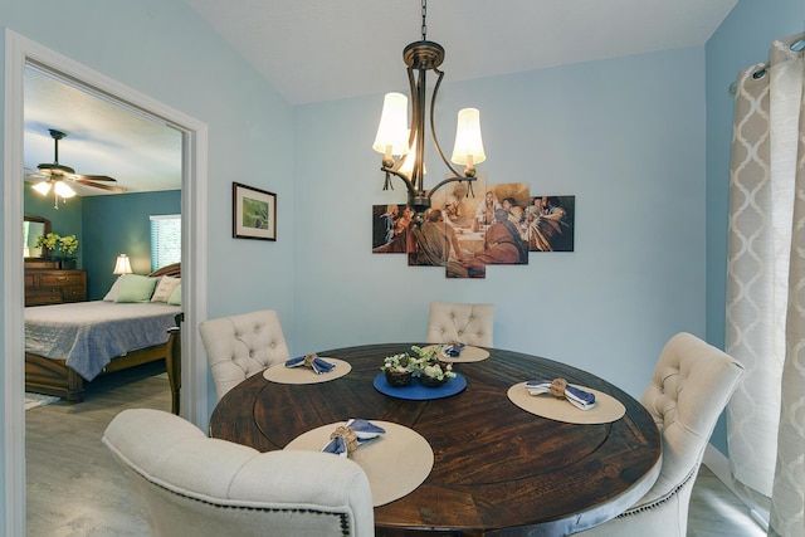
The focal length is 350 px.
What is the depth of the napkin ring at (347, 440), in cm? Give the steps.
Edge pixels: (335, 429), (356, 450)
True span ≈ 7.2 cm
Span in pixels = √((356 − 335)² + (450 − 429)²) = 30 px
Distance = focal length × true span / span in pixels = 350 × 7.2 / 30 = 84.0 cm
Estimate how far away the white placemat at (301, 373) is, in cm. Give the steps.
Edge pixels: (263, 378), (351, 366)
True span ≈ 37.7 cm
Span in pixels = √((351 − 263)² + (378 − 366)²) = 89 px
Distance = focal length × true span / span in pixels = 350 × 37.7 / 89 = 148.3 cm
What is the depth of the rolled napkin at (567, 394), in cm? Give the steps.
Edge pixels: (526, 382), (596, 402)
True span ≈ 25.7 cm
Span in pixels = √((596 − 526)² + (402 − 382)²) = 73 px
Distance = focal length × true span / span in pixels = 350 × 25.7 / 73 = 123.2 cm
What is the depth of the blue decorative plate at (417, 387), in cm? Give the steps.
Edge pixels: (373, 387), (466, 387)
True span ≈ 35.6 cm
Span in pixels = 466 − 373 = 93 px
Distance = focal length × true span / span in pixels = 350 × 35.6 / 93 = 134.0 cm
